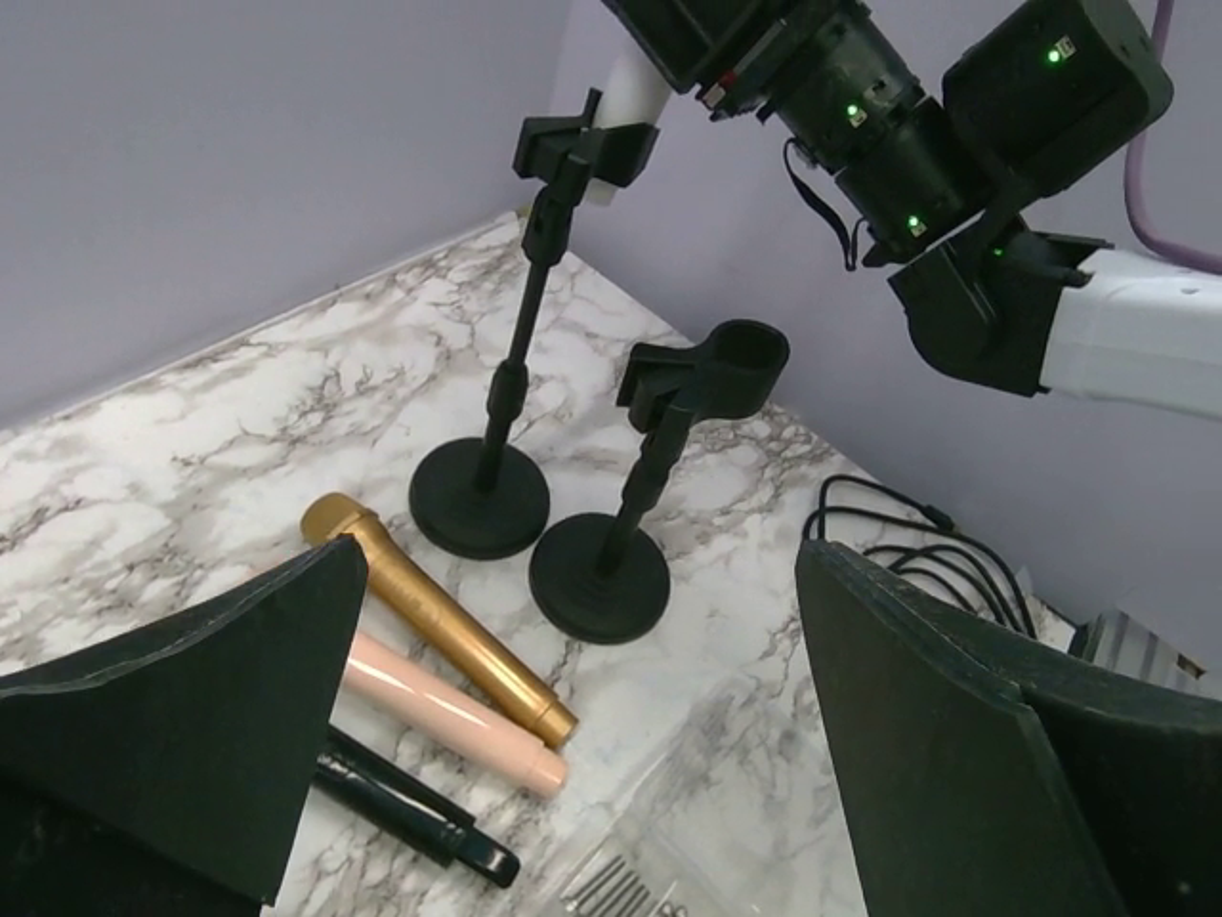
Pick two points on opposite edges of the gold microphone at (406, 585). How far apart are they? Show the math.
Physical size ≈ 23.0 cm
Endpoints: (315, 505), (572, 730)
Size in pixels = √((572 − 315)² + (730 − 505)²) = 342 px
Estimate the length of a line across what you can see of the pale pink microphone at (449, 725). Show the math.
Physical size ≈ 3.2 cm
Endpoints: (439, 743), (467, 697)
Size in pixels = √((467 − 439)² + (743 − 697)²) = 54 px
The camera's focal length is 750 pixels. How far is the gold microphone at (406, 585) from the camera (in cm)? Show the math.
Depth = focal length × physical size / size in pixels = 750 × 23.0 / 342 = 50.4 cm
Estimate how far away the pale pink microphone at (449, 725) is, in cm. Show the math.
Depth = focal length × physical size / size in pixels = 750 × 3.2 / 54 = 44.4 cm
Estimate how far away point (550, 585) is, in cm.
55.2
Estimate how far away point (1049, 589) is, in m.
0.730
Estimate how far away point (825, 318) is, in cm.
72.6
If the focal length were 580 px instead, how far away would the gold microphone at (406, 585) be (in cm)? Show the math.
Depth = focal length × physical size / size in pixels = 580 × 23.0 / 342 = 39.0 cm
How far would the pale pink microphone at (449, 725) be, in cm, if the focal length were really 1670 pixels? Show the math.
Depth = focal length × physical size / size in pixels = 1670 × 3.2 / 54 = 99.0 cm
